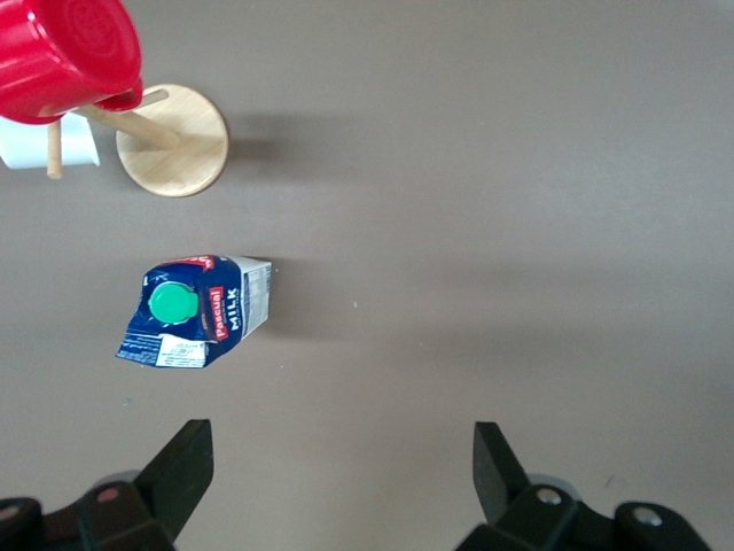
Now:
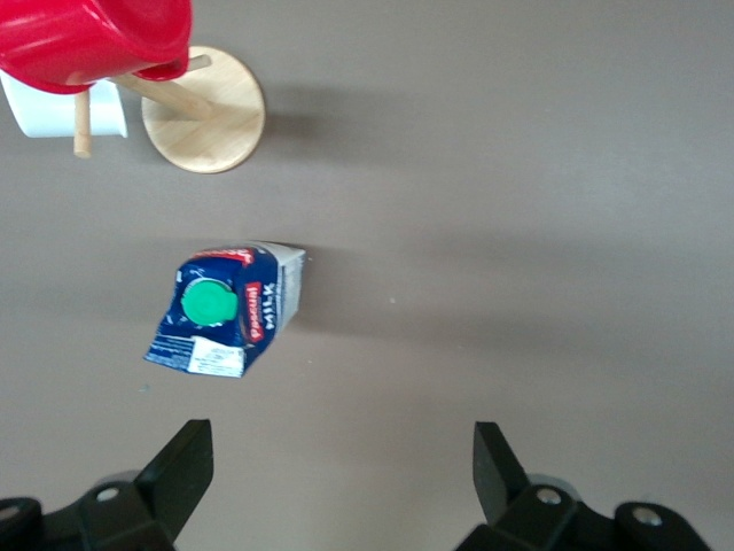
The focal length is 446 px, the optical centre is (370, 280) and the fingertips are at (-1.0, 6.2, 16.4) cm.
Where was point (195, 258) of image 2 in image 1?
[161, 265]
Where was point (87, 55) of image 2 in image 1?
[52, 90]
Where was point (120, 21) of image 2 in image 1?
[78, 61]
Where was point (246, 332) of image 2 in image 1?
[209, 329]
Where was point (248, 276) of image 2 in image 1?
[210, 280]
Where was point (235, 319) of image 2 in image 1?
[197, 316]
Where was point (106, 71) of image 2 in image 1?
[70, 104]
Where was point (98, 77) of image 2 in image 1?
[64, 109]
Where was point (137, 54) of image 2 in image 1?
[94, 87]
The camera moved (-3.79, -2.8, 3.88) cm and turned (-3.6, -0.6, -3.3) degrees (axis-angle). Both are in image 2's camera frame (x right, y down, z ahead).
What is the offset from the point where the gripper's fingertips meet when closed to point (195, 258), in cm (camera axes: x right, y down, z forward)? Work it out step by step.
Same point in image 1: (161, 265)
Lens distortion: small
Without the rotation = (161, 265) rotated by (3.6, 0.6, 3.3) degrees = (168, 225)
Parallax in y = 225 − 258 = -33 px
Pixels from centre = 225 − 280 = -55 px
Depth = (focal length × move down − pixels from centre × move ahead) / parallax = (446 × (-2.8) − (-55) × 3.88) / (-33) = (-1248.8 − (-213.4)) / (-33) = -1035.4 / (-33) = 31.4 cm
Right of the camera = (x − centre x) × depth / focal length = (195 − 370) × 31.4 / 446 = -12.3 cm
Down from the camera = (y − centre y) × depth / focal length = (258 − 280) × 31.4 / 446 = -1.5 cm
From the fingertips = (right, down, depth) − fingertips = (-12.3, -1.5, 31.4) − (-1.0, 6.2, 16.4) = (-11.3, -7.7, 15.0) cm
Between the fingers? no
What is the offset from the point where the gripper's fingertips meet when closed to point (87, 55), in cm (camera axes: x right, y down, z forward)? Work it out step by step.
Same point in image 1: (52, 90)
Lens distortion: small
Without the rotation = (52, 90) rotated by (3.6, 0.6, 3.3) degrees = (62, 39)
Parallax in x = 62 − 87 = -25 px
Pixels from centre = 62 − 370 = -308 px
Depth = (focal length × move right − pixels from centre × move ahead) / parallax = (446 × (-3.79) − (-308) × 3.88) / (-25) = (-1690.34 − (-1195.04)) / (-25) = -495.3 / (-25) = 19.8 cm
Right of the camera ≈ -12.7 cm
Down from the camera ≈ -10.1 cm
From the fingertips = (right, down, depth) − fingertips = (-12.7, -10.1, 19.8) − (-1.0, 6.2, 16.4) = (-11.7, -16.3, 3.4) cm
Between the fingers? no
